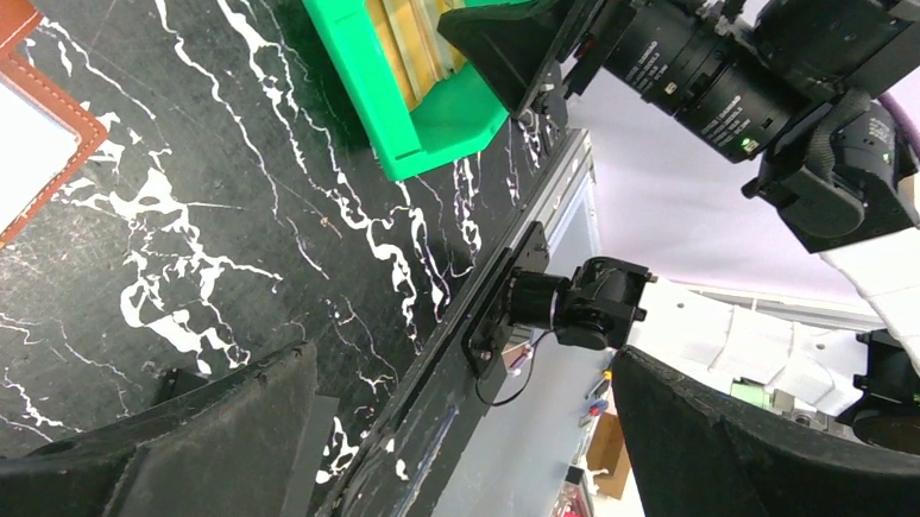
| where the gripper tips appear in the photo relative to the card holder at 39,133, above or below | Below. |
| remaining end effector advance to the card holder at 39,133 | 82 mm. |
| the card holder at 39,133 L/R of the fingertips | Left. |
